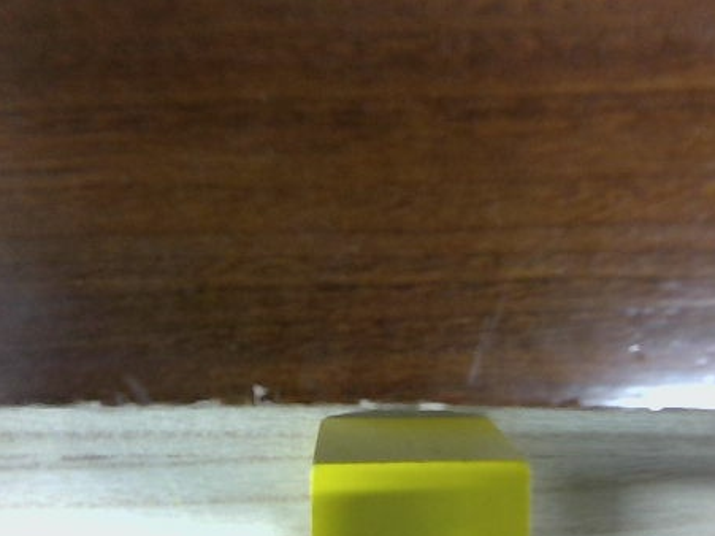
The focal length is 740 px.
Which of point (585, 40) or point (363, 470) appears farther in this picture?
point (363, 470)

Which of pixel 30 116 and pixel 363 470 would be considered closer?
pixel 30 116

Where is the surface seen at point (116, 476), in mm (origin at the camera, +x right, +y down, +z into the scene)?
(-69, 60, 209)

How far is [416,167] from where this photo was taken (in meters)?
0.125

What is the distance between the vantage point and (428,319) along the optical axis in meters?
0.124

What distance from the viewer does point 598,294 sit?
0.125 m

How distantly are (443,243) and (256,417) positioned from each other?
0.351ft

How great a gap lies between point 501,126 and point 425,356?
0.135 feet

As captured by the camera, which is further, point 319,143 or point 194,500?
point 194,500

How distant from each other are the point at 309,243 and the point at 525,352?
41 mm

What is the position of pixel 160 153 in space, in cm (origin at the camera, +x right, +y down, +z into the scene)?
(-3.2, -1.9, 12.4)

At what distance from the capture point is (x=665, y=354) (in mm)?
125

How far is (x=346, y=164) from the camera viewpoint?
12.5 centimetres

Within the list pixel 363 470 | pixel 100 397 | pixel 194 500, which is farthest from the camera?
pixel 194 500

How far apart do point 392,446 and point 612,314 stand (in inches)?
2.74

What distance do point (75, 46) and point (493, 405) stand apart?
0.092m

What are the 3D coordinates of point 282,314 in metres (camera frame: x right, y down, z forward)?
(-0.013, 0.008, 0.124)

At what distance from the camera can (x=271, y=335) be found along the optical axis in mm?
124

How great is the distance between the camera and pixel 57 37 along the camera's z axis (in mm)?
124

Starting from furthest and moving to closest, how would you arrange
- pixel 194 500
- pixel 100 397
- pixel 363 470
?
pixel 194 500, pixel 363 470, pixel 100 397

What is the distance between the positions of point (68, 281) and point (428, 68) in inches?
2.74

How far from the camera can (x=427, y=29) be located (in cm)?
12.5

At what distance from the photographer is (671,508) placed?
213 millimetres
